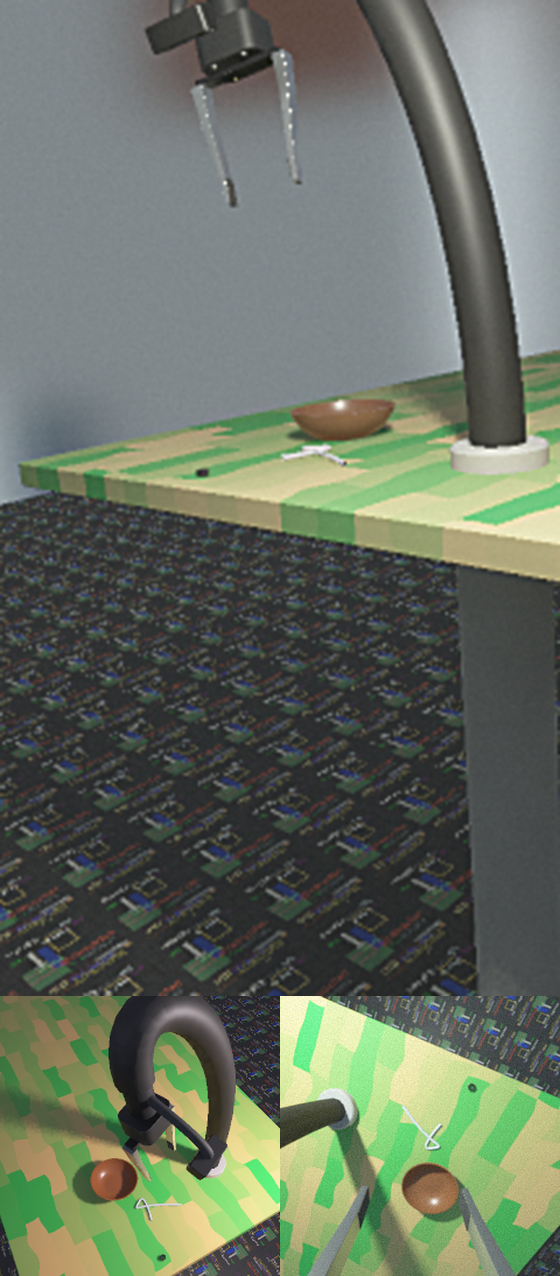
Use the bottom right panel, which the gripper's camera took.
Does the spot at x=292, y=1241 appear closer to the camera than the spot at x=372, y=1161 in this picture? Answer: No.
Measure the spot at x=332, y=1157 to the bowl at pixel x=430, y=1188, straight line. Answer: ~25.1 cm.
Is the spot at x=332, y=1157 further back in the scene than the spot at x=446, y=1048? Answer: No.
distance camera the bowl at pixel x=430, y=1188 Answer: ~44.6 cm.
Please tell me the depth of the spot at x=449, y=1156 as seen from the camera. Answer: ~42.2 cm.
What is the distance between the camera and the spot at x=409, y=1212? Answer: ~47.8 cm.
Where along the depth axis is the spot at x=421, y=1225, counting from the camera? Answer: ~48.3 cm.
